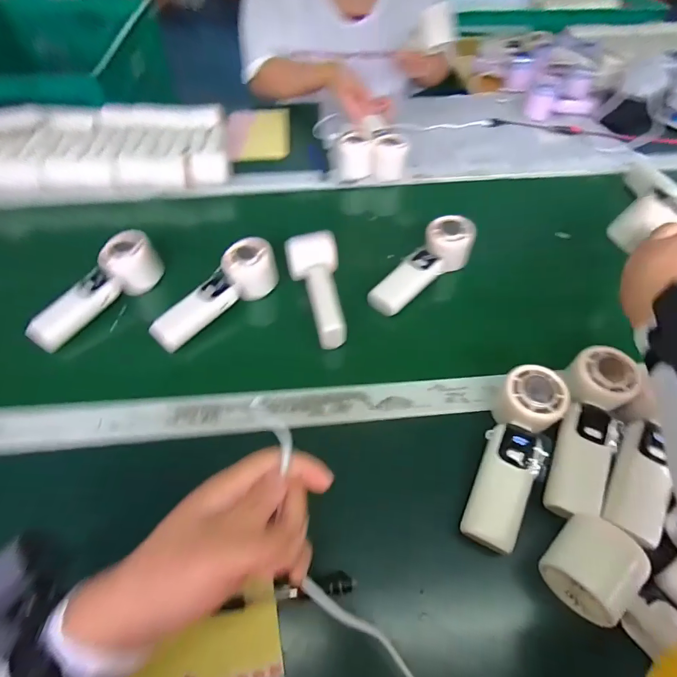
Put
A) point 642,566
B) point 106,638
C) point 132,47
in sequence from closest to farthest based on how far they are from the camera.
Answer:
point 106,638
point 642,566
point 132,47

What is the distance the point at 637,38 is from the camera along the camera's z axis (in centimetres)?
98.0

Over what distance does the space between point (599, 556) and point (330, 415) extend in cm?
24.6

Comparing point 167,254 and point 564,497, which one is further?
point 167,254

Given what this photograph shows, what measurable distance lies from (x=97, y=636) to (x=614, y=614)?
32.5 centimetres

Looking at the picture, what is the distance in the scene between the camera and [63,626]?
0.208 m

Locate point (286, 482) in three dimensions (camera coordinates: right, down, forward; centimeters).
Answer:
(-3.2, 9.0, 24.4)

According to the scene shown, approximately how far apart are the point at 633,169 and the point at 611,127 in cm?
16.1

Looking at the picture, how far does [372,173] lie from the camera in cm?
67.3

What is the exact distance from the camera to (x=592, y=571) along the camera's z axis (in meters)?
0.284

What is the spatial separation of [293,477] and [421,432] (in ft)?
1.250

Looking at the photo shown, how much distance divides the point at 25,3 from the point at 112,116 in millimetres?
847

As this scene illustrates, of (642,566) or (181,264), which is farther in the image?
(181,264)

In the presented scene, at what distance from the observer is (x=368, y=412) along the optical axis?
0.409 m

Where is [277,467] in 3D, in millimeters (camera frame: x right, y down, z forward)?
(-39, 82, 246)

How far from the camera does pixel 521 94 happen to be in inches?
33.06

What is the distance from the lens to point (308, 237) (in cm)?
50.6

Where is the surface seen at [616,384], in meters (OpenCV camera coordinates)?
(0.264, 0.044, 0.370)

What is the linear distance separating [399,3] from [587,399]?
0.856m

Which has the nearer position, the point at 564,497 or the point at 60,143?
the point at 564,497

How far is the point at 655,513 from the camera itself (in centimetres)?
32.3

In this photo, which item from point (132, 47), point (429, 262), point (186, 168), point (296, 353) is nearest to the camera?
point (429, 262)

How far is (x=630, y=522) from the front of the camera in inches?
13.03
